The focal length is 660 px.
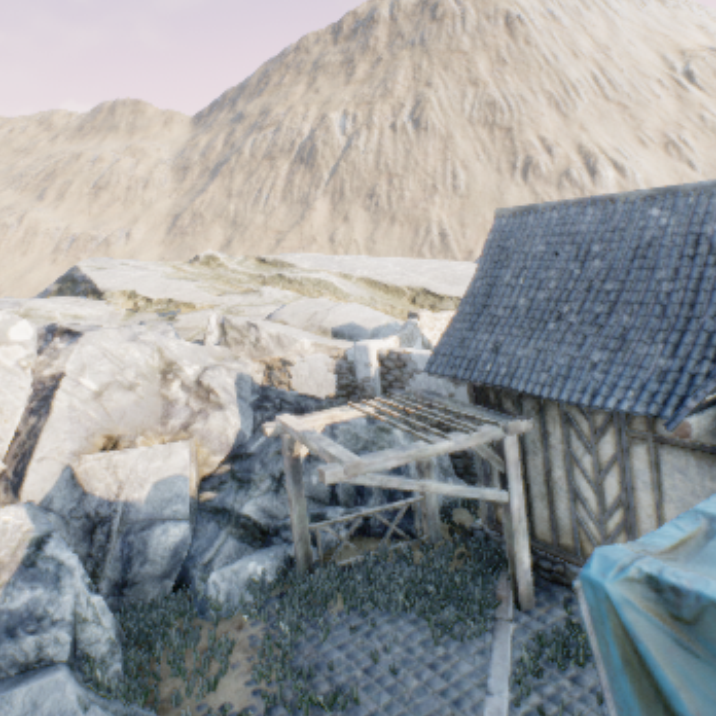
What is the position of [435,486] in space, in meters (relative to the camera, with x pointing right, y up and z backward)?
(1.13, -1.86, -10.55)

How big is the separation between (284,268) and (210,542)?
1789 centimetres

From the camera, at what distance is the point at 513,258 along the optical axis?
1308 centimetres

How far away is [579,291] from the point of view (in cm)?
1168

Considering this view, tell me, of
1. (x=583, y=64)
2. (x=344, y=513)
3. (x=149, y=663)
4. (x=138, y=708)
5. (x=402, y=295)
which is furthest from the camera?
(x=583, y=64)

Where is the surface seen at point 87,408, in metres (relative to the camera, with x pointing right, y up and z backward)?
(-6.24, -1.08, -15.04)

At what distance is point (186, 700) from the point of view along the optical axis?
10.0 m

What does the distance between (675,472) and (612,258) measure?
141 inches

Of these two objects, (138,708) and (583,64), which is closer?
(138,708)

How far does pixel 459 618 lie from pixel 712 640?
5921mm

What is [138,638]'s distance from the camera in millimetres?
11458

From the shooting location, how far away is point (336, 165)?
240 feet

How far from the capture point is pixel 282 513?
14420 mm

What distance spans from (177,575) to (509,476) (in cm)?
682

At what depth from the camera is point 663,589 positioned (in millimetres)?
6035

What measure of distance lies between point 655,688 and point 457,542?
7.81m

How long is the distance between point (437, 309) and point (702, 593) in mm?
23699

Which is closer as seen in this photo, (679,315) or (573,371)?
(679,315)

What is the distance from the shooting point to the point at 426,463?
13.7 m

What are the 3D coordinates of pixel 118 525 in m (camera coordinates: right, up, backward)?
(-4.88, -3.29, -13.64)

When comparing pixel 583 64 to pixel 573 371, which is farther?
pixel 583 64

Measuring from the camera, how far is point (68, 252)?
247ft

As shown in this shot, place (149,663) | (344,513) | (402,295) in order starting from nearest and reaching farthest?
(149,663)
(344,513)
(402,295)
